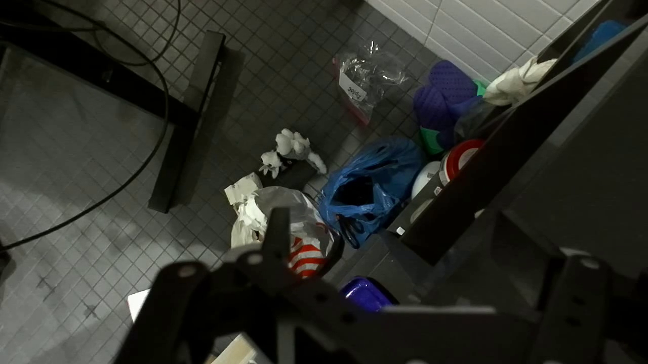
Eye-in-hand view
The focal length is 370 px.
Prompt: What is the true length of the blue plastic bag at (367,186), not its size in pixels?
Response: 329 millimeters

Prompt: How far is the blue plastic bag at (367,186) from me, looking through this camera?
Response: 986 millimeters

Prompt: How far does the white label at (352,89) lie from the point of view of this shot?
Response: 1099 millimeters

